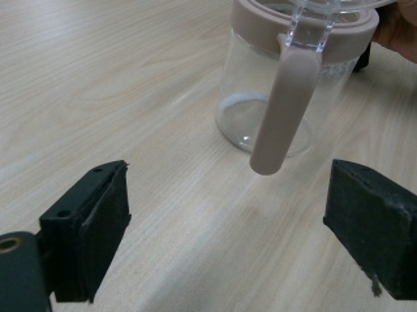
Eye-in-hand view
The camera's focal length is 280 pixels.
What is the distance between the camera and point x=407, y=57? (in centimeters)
24.2 cm
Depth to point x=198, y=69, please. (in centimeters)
27.2 cm
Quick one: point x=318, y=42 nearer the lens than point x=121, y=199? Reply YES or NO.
NO
